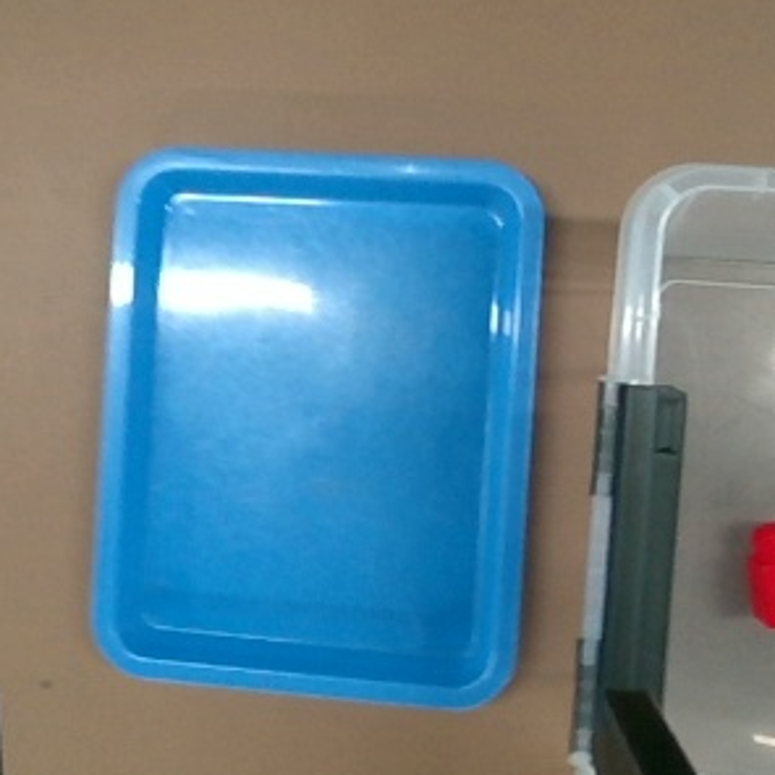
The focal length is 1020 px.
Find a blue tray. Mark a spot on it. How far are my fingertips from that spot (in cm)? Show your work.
Where the fingertips would meet: pixel (298, 748), depth: about 16.4 cm
Blue tray: pixel (320, 386), depth: about 64.5 cm
Ahead = object depth - fingertip depth = 64.5 - 16.4 = 48.1 cm
Right of the fingertips: about -1.6 cm
Down from the fingertips: about -4.9 cm
Total distance = sqrt(ahead^2 + right^2 + down^2) = sqrt(48.1^2 + (-1.6)^2 + (-4.9)^2) = 48.4 cm
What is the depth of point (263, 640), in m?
0.649
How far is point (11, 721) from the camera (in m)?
0.667
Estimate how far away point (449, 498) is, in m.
0.638
